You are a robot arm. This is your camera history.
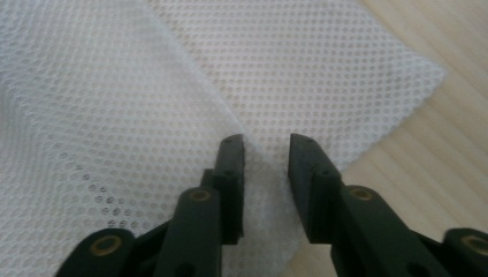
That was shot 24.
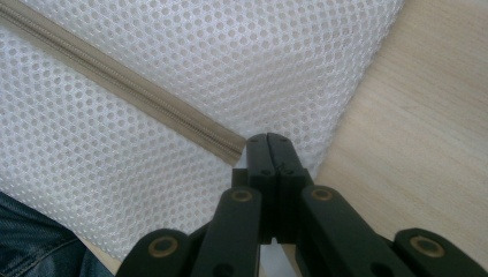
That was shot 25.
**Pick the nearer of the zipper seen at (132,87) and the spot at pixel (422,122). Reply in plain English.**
Comparing the zipper seen at (132,87) and the spot at pixel (422,122), the smaller distance from the camera belongs to the spot at pixel (422,122).

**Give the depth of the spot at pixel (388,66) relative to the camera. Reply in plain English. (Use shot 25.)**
The spot at pixel (388,66) is at a depth of 106 mm.

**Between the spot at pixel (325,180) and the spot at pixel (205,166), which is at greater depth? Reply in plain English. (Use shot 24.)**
Between the spot at pixel (325,180) and the spot at pixel (205,166), the more distant from the lens is the spot at pixel (205,166).

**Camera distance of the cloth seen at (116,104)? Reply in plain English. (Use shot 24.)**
The photo places the cloth seen at (116,104) at a depth of 117 mm.

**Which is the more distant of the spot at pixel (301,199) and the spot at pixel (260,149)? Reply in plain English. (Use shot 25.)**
Comparing how far the spot at pixel (301,199) and the spot at pixel (260,149) are from the camera, the farther is the spot at pixel (260,149).

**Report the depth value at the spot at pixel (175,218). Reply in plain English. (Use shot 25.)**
The camera's distance to the spot at pixel (175,218) comes out to 117 mm.

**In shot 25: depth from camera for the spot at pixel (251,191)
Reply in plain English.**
The depth at the spot at pixel (251,191) is 70 mm.

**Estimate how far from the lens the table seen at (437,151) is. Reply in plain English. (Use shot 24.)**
From where the picture was taken, the table seen at (437,151) is about 122 mm away.

